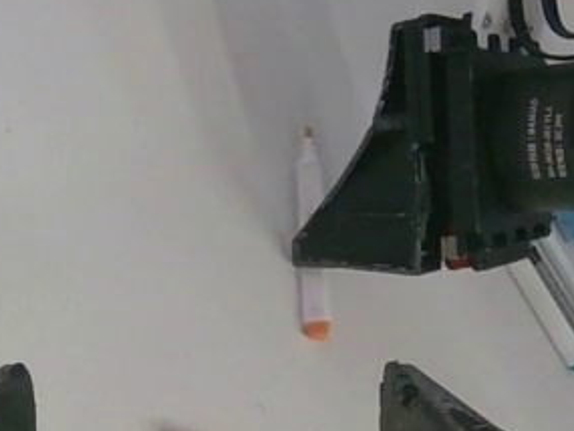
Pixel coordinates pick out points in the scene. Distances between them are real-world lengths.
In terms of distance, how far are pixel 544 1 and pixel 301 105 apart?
13.8 cm

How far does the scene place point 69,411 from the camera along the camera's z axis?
0.314 m

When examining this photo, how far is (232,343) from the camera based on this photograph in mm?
374

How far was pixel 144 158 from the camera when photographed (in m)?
0.381

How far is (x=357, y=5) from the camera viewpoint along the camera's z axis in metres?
0.522

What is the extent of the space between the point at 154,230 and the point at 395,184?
0.340 ft

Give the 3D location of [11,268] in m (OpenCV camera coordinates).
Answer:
(-0.106, 0.020, 0.321)

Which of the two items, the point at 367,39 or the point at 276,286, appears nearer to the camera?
the point at 276,286

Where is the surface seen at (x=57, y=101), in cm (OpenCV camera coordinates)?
(-9.8, -4.8, 36.3)

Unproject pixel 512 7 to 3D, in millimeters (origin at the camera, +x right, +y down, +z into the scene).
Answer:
(87, -80, 353)

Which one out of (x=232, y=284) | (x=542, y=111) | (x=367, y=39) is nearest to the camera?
(x=542, y=111)

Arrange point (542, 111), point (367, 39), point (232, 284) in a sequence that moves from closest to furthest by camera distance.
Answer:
1. point (542, 111)
2. point (232, 284)
3. point (367, 39)

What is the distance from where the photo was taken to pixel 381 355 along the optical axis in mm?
429

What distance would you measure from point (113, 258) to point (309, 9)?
8.30 inches

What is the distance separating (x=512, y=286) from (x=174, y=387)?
9.80 inches

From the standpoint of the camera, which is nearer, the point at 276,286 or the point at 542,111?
the point at 542,111

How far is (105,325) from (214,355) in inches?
2.06

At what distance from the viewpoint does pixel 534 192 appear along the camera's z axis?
1.092 feet

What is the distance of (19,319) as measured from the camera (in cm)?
31.6

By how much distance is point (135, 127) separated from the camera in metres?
0.385

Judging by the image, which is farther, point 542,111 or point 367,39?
point 367,39

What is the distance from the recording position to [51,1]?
0.381m

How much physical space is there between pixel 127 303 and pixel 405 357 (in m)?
0.159
